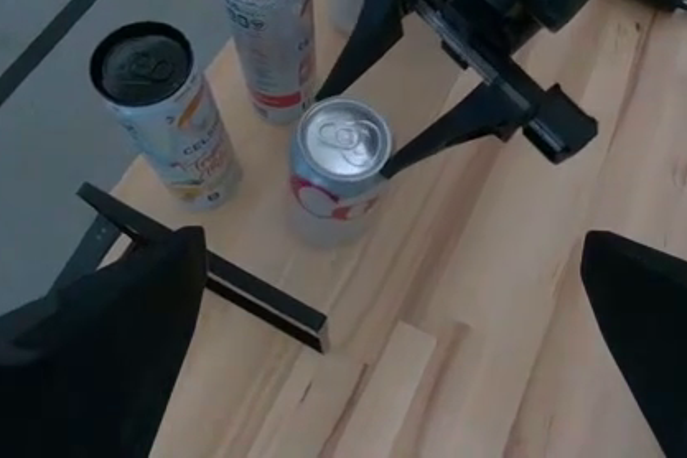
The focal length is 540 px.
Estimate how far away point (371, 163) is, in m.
0.295
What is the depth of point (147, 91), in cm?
27.8
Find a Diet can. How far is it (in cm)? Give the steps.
Position in the image: (345, 142)
Endpoints: (290, 172), (378, 172)
Apparent span = 378 − 290 = 88 px
Real span ≈ 5.0 cm
Depth = focal length × real span ÷ apparent span = 540 × 5.0 ÷ 88 = 30.7 cm
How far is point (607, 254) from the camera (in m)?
0.099
